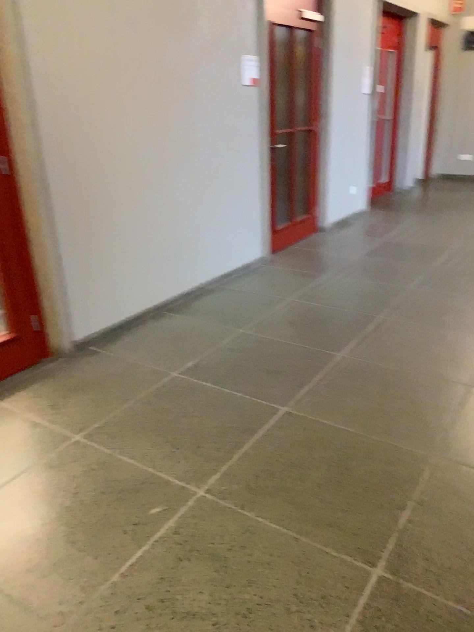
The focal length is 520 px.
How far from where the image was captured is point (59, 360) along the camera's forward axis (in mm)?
3045

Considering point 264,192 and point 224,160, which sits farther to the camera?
point 264,192

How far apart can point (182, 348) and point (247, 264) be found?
1.76m

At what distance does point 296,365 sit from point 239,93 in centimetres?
255

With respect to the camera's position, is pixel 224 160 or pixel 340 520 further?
pixel 224 160

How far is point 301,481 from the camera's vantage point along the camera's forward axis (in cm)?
202

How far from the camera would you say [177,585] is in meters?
1.60

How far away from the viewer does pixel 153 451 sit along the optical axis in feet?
7.30

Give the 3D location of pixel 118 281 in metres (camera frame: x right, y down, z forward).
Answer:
(-0.78, -0.18, 3.48)

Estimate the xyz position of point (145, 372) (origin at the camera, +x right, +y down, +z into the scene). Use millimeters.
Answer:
(-496, 350, 2879)

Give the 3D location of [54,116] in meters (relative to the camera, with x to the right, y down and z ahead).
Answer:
(-0.99, -1.05, 2.85)

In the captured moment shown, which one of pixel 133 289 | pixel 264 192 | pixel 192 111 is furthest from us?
pixel 264 192

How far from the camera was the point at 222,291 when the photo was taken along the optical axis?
4113 mm

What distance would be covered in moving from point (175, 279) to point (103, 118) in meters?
1.29

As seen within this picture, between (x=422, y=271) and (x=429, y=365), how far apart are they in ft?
5.59

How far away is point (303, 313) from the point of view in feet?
11.9

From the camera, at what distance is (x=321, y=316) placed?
3.56 metres

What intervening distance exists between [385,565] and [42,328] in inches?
87.6

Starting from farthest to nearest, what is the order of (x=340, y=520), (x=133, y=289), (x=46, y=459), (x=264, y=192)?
(x=264, y=192), (x=133, y=289), (x=46, y=459), (x=340, y=520)

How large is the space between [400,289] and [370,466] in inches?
86.9

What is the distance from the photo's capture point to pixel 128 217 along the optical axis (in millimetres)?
3453

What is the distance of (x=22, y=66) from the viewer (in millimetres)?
2627

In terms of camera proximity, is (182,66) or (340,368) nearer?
(340,368)
